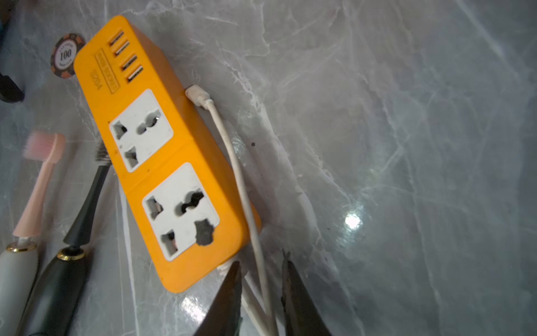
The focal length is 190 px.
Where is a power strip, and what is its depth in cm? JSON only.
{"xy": [174, 172], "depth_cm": 9.7}
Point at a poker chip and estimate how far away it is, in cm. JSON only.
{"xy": [68, 47], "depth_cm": 17.5}
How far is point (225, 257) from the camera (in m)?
0.09
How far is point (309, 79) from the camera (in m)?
0.12
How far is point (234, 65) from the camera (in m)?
0.13
